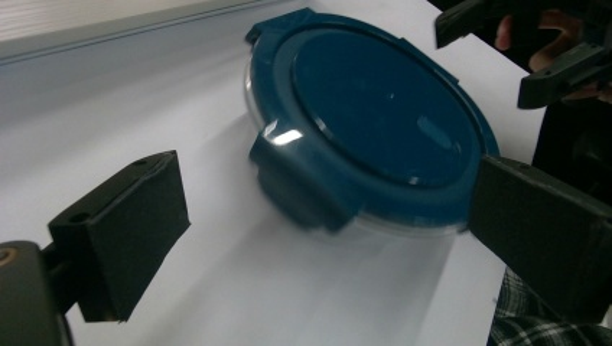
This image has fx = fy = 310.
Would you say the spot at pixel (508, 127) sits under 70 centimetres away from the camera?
Yes

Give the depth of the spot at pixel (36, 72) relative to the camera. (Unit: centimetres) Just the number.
17.8

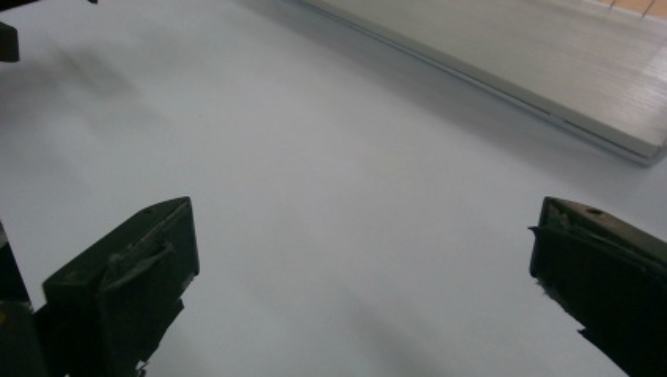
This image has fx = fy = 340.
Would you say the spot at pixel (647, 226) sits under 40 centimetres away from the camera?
Yes

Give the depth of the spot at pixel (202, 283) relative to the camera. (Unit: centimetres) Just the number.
17.8

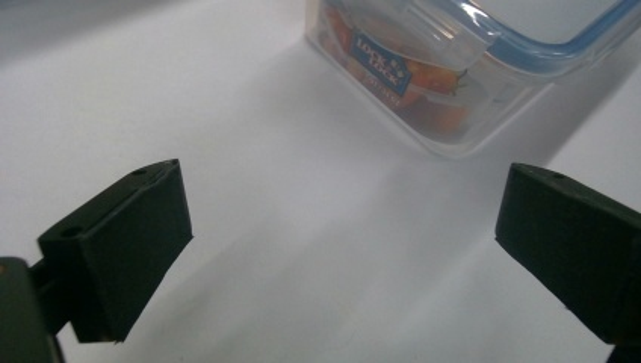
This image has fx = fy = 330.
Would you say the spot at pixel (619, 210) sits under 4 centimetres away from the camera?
No

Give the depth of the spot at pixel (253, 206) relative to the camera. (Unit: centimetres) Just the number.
13.4

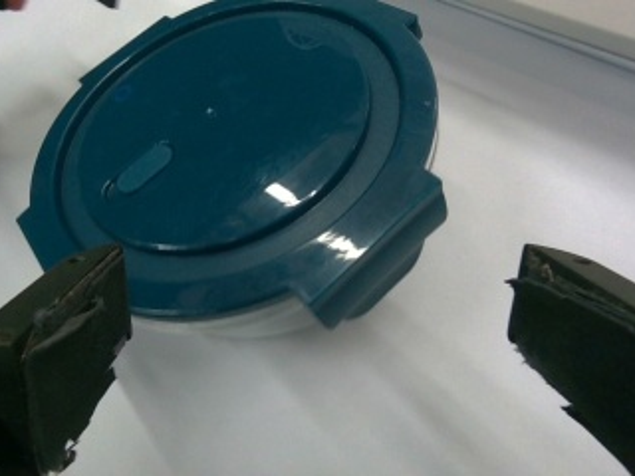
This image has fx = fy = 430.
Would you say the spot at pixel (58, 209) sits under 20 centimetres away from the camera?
Yes

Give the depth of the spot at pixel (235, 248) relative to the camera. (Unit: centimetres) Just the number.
12.2

